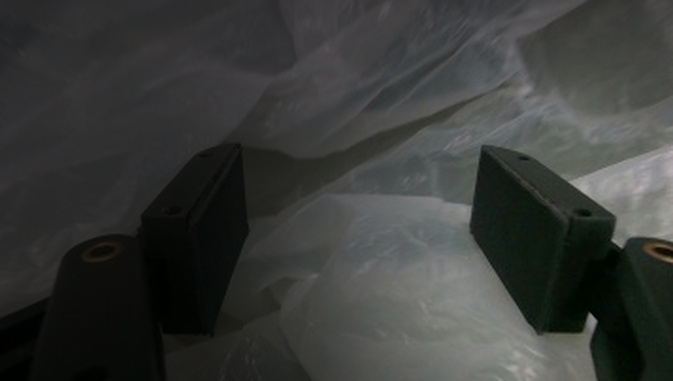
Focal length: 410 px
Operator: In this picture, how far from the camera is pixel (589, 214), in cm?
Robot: 7.7 centimetres from the camera.
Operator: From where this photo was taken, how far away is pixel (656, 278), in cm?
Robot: The camera is 6.5 centimetres from pixel (656, 278).
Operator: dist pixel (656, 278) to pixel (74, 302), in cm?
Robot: About 9.1 centimetres apart.
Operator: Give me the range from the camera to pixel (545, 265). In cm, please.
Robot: Looks like 8.2 centimetres.
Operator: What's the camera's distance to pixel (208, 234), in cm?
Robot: 8.2 centimetres.
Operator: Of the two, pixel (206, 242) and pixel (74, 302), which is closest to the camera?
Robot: Pixel (74, 302) is nearer the lens.
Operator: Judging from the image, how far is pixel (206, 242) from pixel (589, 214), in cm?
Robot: It's about 7.4 centimetres.
